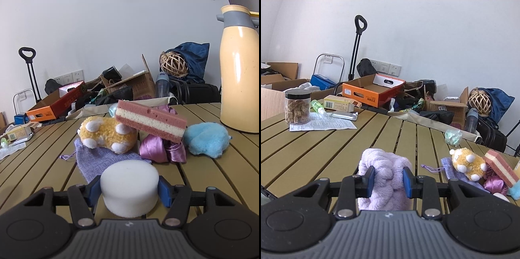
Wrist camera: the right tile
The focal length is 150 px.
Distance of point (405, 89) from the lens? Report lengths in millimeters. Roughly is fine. 1038 mm.
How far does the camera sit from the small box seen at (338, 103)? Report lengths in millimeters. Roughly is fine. 548 mm.
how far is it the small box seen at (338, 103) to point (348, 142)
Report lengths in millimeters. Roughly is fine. 235 mm.
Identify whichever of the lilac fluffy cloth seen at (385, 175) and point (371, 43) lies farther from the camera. Point (371, 43).
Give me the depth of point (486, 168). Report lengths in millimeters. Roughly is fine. 292 mm.
